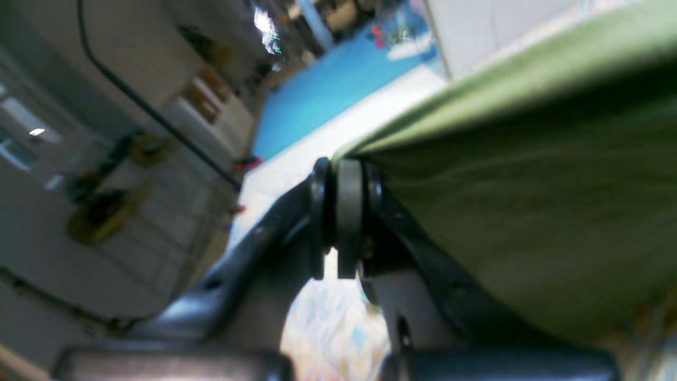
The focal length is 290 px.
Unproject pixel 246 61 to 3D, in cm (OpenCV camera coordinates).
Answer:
(-139.0, -188.9, 409.8)

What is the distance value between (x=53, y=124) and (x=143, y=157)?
709mm

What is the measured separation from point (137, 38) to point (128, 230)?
2117 millimetres

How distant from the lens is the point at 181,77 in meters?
3.352

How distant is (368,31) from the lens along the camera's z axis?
1.307m

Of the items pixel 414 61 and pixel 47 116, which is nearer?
pixel 414 61

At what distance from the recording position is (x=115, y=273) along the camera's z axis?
2.214 meters

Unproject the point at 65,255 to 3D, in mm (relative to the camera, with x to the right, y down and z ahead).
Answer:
(-2012, 451, 2053)

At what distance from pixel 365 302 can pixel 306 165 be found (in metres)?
0.449

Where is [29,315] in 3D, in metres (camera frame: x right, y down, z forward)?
(-1.912, 0.747, 1.708)

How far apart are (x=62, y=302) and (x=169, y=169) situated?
5.168ft

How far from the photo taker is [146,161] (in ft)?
9.583

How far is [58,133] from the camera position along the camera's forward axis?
2.455 meters

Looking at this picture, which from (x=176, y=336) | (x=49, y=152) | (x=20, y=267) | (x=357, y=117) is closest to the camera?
(x=176, y=336)

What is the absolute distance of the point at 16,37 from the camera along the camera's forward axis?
238.3 cm

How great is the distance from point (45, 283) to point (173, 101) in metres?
2.012

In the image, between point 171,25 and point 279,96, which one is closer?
point 279,96

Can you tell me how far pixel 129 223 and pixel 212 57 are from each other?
2.438 m

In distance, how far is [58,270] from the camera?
197.7 cm

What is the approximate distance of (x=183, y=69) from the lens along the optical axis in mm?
3403

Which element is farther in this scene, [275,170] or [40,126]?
[40,126]

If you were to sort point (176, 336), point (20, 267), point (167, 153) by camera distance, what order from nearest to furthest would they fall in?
point (176, 336) → point (20, 267) → point (167, 153)

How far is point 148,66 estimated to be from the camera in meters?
3.094
